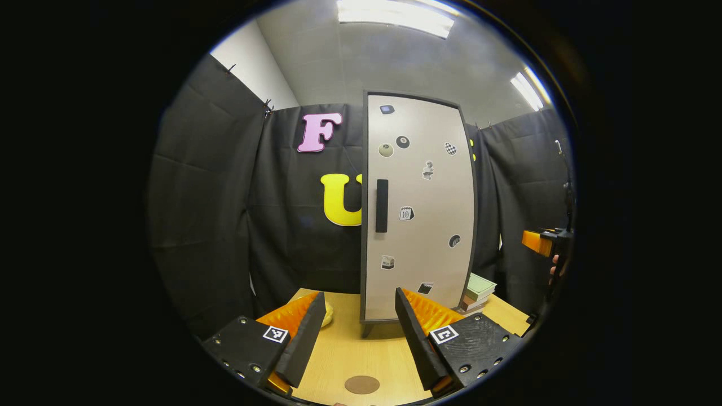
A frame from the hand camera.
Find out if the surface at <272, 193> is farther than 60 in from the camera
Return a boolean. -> false
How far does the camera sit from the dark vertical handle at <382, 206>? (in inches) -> about 18.7 in
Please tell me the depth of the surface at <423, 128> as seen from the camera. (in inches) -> about 20.0 in
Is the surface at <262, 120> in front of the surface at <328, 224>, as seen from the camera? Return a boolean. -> false
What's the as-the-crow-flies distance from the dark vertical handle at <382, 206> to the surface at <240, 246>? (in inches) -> about 42.2 in
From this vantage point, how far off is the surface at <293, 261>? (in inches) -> about 39.7 in
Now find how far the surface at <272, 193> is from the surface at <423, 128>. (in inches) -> about 37.7 in
